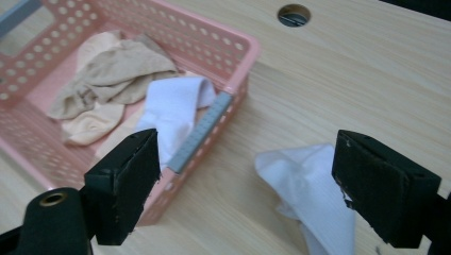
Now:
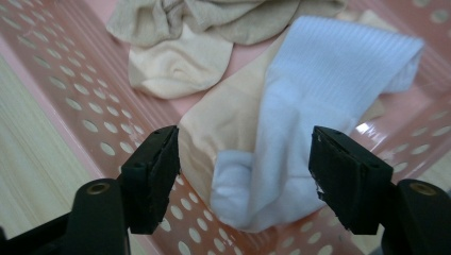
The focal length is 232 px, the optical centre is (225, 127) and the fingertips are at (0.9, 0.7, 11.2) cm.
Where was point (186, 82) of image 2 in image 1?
[98, 131]
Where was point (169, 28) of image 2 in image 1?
[84, 104]
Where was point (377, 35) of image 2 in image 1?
[184, 79]
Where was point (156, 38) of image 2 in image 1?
[77, 111]
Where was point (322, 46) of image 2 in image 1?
[164, 91]
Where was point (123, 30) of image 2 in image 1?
[57, 112]
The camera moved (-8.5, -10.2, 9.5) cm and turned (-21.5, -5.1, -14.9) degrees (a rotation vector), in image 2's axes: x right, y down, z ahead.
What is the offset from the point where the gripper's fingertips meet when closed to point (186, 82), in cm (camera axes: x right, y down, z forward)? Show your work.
Match in image 1: (98, 131)
Lens distortion: small
Without the rotation = (98, 131) rotated by (21.5, 5.1, 14.9) degrees = (128, 10)
Disparity in y = 10 - 82 = -72 px
Pixels from centre = 10 - 127 = -117 px
Depth = (focal length · move down - pixels from centre · move ahead) / disparity = (232 · (-10.2) - (-117) · 9.5) / (-72) = (-2366.4 - (-1111.5)) / (-72) = -1254.9 / (-72) = 17.4 cm
Right of the camera = (x - centre x) · depth / focal length = (186 - 225) · 17.4 / 232 = -2.9 cm
Down from the camera = (y - centre y) · depth / focal length = (82 - 127) · 17.4 / 232 = -3.4 cm
From the fingertips = (right, down, depth) - fingertips = (-2.9, -3.4, 17.4) - (0.9, 0.7, 11.2) = (-3.8, -4.1, 6.2) cm
Would the fingertips close on that exact spot? no
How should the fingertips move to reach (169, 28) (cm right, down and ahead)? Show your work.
Match in image 1: (84, 104)
Lens distortion: small
Without the rotation = (84, 104) rotated by (21.5, 5.1, 14.9) degrees = (116, -26)
Disparity in y = -26 - 28 = -54 px
Pixels from centre = -26 - 127 = -153 px
Depth = (focal length · move down - pixels from centre · move ahead) / disparity = (232 · (-10.2) - (-153) · 9.5) / (-54) = (-2366.4 - (-1453.5)) / (-54) = -912.9 / (-54) = 16.9 cm
Right of the camera = (x - centre x) · depth / focal length = (169 - 225) · 16.9 / 232 = -4.1 cm
Down from the camera = (y - centre y) · depth / focal length = (28 - 127) · 16.9 / 232 = -7.2 cm
From the fingertips = (right, down, depth) - fingertips = (-4.1, -7.2, 16.9) - (0.9, 0.7, 11.2) = (-5.0, -7.9, 5.7) cm
Would the fingertips close on that exact spot? no
